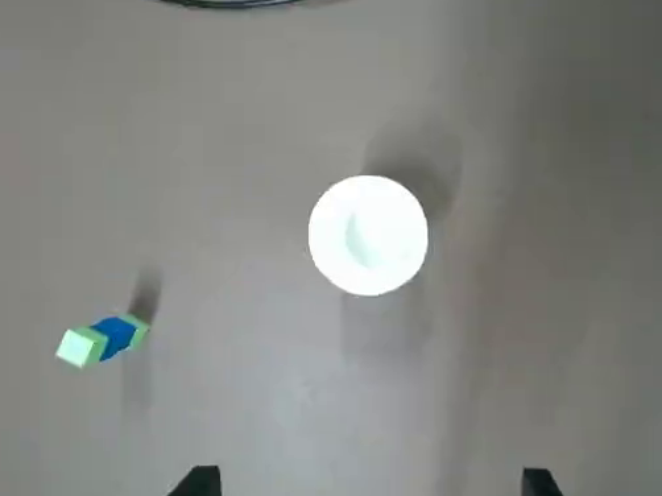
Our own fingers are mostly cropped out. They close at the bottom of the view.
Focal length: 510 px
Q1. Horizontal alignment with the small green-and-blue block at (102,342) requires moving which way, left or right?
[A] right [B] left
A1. B

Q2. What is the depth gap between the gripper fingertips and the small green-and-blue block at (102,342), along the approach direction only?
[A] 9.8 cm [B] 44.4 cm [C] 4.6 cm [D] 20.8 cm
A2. D

